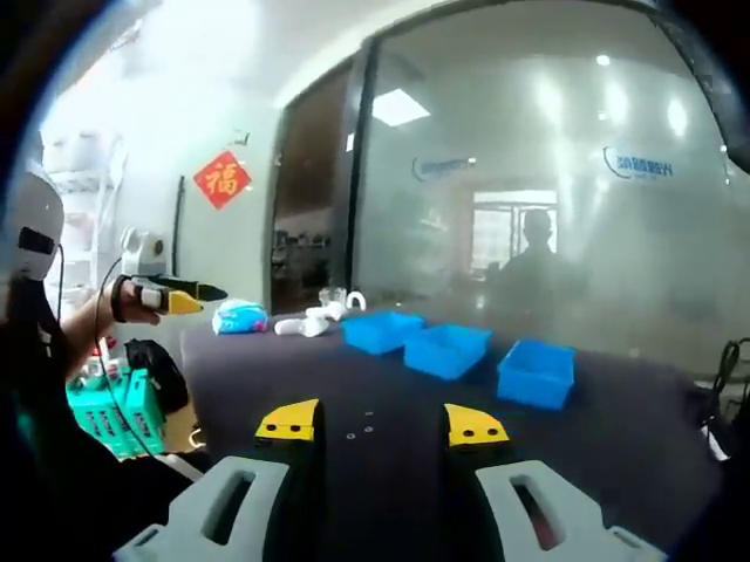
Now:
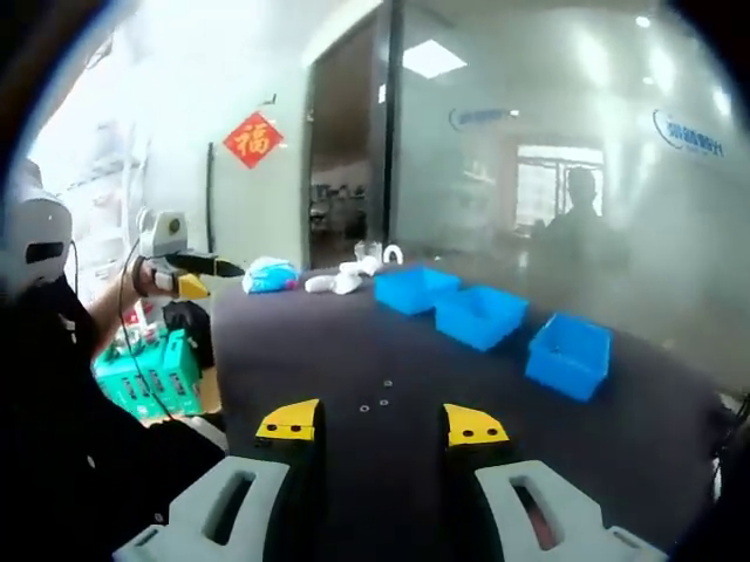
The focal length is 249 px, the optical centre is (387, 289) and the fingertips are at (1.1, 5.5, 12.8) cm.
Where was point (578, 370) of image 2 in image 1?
[547, 382]
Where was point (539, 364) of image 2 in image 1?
[509, 382]
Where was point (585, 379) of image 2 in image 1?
[555, 389]
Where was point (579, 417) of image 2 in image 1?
[555, 424]
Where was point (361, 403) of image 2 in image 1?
[347, 431]
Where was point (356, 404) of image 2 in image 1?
[343, 432]
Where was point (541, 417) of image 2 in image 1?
[519, 427]
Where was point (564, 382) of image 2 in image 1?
[534, 395]
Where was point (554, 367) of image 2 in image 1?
[524, 382]
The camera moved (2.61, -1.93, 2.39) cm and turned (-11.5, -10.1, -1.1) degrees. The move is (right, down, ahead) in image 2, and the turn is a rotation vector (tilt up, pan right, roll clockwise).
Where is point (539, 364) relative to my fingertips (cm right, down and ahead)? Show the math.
Match in image 1: (509, 382)
Lens distortion: too large to triangulate
Depth ~ 27.8 cm
Right of the camera ~ 20.4 cm
Down from the camera ~ 10.1 cm
From the fingertips = (right, down, depth) - fingertips = (20.4, 10.1, 27.8) - (1.1, 5.5, 12.8) = (19.3, 4.6, 15.0) cm
Between the fingers? no
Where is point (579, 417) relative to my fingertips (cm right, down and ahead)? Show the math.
Match in image 1: (555, 424)
Lens distortion: significant, but it mostly cancels in the depth
Corrected for the turn = (555, 424) rotated by (11.5, 10.1, 1.1) degrees = (605, 382)
Disparity in y = 382 - 417 = -35 px
Pixels from centre = 382 - 289 = 93 px
Depth = (focal length * move down - pixels from centre * move ahead) / disparity = (249 * (-1.93) - 93 * 2.39) / (-35) = (-480.57 - 222.27) / (-35) = -702.84 / (-35) = 20.1 cm
Right of the camera ~ 22.9 cm
Down from the camera ~ 15.4 cm
From the fingertips = (right, down, depth) - fingertips = (22.9, 15.4, 20.1) - (1.1, 5.5, 12.8) = (21.8, 9.9, 7.3) cm
Between the fingers? no
